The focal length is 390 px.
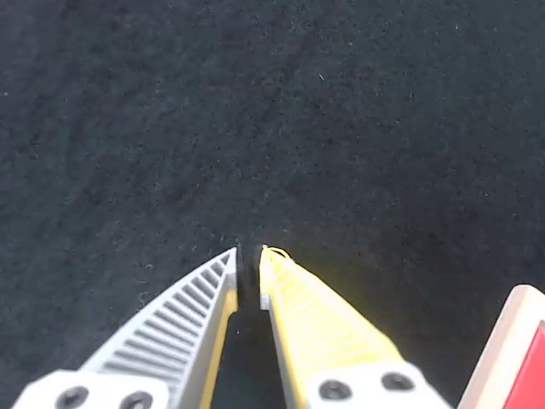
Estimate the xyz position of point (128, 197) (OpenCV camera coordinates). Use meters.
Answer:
(-0.052, -0.001, 0.148)

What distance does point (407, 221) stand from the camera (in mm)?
164

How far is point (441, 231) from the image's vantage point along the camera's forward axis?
0.542ft

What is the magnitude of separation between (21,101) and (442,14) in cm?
19.5

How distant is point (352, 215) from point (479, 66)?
0.333 ft

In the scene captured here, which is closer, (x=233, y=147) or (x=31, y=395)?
(x=31, y=395)

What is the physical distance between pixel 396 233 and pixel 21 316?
144mm

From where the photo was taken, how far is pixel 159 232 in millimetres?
147

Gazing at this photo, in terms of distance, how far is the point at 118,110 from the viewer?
155 mm

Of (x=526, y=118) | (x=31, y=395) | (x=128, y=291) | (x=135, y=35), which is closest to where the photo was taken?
(x=31, y=395)

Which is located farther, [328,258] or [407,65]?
[407,65]

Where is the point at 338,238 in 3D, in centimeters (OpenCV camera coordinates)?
(3.1, 1.6, 15.8)

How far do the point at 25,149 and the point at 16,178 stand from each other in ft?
0.04

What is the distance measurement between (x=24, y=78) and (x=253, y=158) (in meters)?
0.10

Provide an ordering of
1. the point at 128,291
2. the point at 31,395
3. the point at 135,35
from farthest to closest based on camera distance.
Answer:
the point at 135,35, the point at 128,291, the point at 31,395

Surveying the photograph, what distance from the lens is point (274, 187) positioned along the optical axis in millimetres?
158

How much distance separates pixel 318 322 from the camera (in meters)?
0.10

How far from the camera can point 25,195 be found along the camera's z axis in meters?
0.14

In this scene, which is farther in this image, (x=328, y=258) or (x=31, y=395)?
(x=328, y=258)

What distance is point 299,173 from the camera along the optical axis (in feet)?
0.53

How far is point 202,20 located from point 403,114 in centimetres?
9.8

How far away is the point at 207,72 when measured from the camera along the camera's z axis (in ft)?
0.54

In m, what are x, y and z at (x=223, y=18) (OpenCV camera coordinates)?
(-0.018, -0.080, 0.172)
